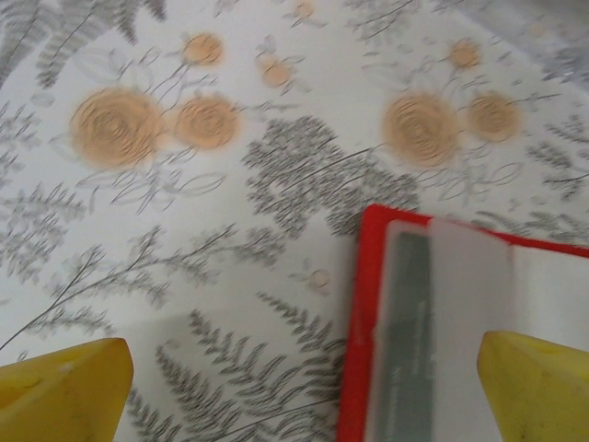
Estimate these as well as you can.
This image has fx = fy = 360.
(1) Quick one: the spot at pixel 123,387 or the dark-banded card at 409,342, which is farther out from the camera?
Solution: The dark-banded card at 409,342
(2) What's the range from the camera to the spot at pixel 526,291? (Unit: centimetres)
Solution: 17.0 centimetres
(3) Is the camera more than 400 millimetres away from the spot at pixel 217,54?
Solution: No
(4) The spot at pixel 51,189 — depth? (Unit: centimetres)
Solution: 15.7 centimetres
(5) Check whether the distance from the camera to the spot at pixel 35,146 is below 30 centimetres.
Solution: Yes
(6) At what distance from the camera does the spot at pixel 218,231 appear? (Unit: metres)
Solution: 0.160 metres
